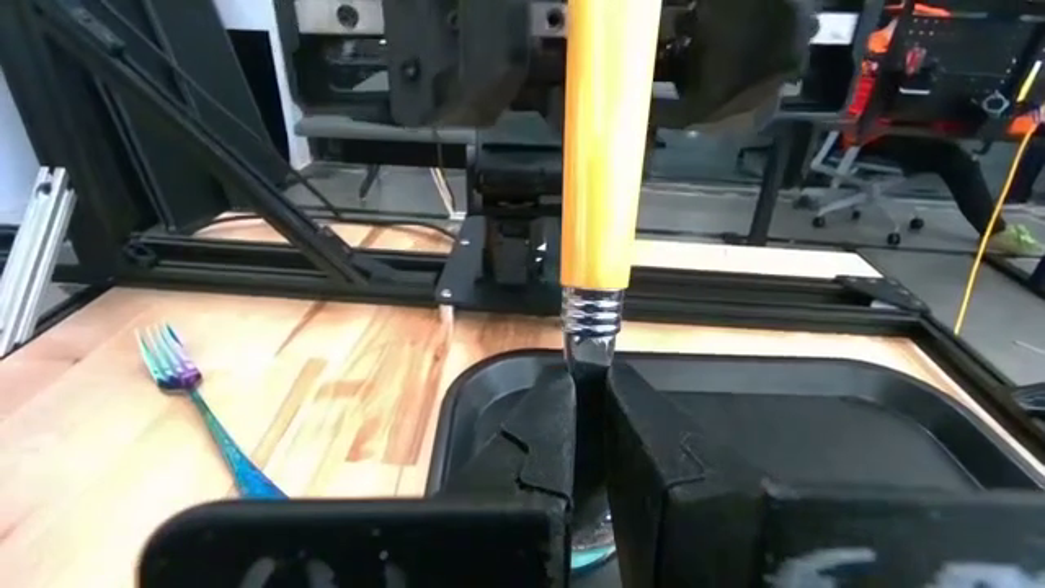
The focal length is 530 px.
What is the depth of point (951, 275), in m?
2.535
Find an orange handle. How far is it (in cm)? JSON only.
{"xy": [611, 25], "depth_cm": 8.4}
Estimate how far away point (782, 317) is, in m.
0.462
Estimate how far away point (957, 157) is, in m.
2.501
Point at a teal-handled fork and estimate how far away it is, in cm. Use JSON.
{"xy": [175, 374], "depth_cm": 36.5}
